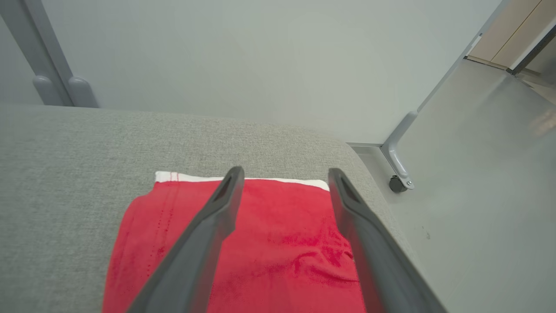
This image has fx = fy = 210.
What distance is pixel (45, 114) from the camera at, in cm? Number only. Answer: 22.1
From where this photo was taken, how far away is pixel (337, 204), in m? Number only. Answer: 0.090
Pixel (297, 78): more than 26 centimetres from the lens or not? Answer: Yes.
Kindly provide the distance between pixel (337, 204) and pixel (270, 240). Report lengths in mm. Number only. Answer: 72
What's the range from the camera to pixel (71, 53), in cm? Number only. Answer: 41.8
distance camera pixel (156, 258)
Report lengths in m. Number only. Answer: 0.109
